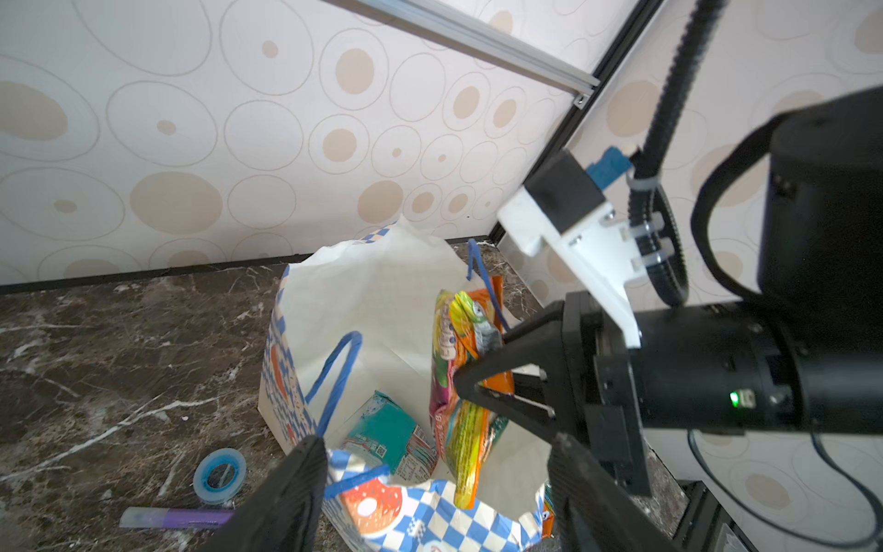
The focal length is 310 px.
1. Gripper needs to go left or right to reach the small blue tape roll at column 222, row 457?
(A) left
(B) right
(A)
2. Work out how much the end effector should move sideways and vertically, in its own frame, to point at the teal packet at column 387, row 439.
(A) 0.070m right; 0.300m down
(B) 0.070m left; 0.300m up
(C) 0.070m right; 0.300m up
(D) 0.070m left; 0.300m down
(D)
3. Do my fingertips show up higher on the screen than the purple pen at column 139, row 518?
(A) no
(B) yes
(B)
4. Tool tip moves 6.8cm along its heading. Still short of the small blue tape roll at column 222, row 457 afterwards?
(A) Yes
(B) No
(A)
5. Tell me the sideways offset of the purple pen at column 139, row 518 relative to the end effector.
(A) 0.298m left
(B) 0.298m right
(A)
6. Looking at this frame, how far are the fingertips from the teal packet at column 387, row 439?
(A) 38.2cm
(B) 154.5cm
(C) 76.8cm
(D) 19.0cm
(A)
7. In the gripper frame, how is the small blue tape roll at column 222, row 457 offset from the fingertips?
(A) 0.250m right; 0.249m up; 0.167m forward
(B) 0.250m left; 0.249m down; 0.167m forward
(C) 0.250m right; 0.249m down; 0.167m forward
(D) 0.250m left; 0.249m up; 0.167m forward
(B)
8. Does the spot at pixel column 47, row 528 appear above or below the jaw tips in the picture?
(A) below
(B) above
(A)
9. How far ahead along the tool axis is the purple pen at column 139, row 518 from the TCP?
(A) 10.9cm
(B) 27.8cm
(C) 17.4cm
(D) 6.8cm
(A)
